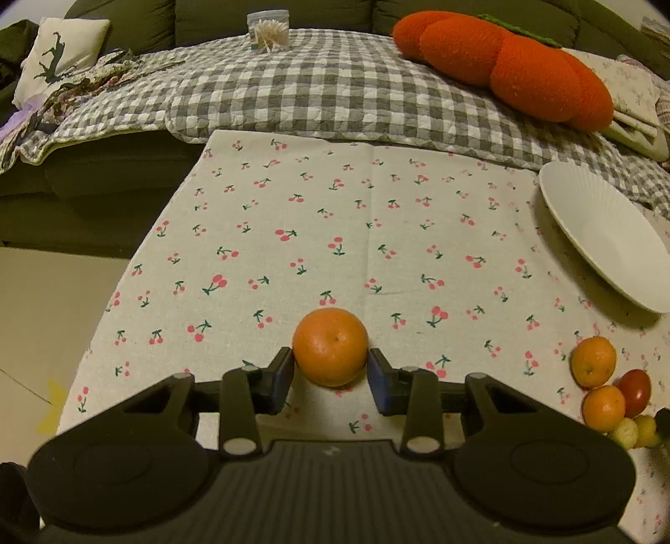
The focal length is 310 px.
The orange at pixel 329,339 — how wide is it in reality? Answer in inches. Just the number.
1.4
Not the pixel distance, the real one: how far is the white plate at pixel 568,197 from the grey checked blanket at pixel 338,85? Answer in inches. Just the number.
11.3
What is the distance between the camera and the grey checked blanket? Answer in inches. Just the number.
11.9
i need the depth for the orange at pixel 329,339
Answer in inches. Just the number.
5.7
